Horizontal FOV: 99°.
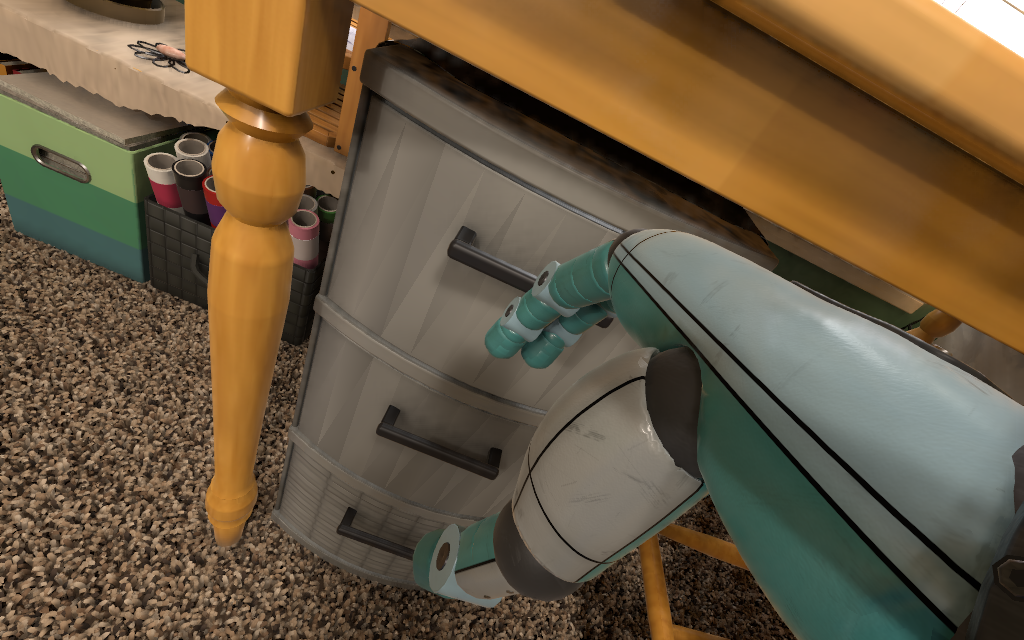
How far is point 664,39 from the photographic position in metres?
0.199

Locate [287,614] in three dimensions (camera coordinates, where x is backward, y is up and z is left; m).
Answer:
(-0.561, -0.376, 0.287)

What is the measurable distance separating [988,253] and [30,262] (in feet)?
3.947

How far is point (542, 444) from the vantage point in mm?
99

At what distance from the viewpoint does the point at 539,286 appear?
194 millimetres

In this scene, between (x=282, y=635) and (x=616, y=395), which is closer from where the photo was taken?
(x=616, y=395)

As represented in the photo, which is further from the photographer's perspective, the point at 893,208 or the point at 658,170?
the point at 658,170

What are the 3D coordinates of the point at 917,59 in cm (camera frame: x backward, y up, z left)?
(-16.2, 9.6, -14.9)

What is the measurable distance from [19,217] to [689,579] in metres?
1.385

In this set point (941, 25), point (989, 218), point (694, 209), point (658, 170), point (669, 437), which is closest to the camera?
point (669, 437)

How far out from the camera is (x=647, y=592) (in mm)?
535

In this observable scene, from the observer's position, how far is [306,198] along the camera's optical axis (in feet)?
2.435

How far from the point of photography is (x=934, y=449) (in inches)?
2.02

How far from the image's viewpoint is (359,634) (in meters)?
0.568

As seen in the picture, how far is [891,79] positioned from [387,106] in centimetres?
25.9

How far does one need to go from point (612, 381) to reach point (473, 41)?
192 millimetres

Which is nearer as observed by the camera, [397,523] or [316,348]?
[316,348]

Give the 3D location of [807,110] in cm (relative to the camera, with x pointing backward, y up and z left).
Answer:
(-20.7, 9.9, -13.9)

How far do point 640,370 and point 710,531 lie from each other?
1.055 m

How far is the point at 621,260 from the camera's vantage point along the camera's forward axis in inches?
5.00

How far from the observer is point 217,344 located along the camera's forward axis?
347mm

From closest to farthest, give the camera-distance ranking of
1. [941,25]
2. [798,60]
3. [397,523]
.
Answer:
[941,25], [798,60], [397,523]

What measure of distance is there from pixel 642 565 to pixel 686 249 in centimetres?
57.5
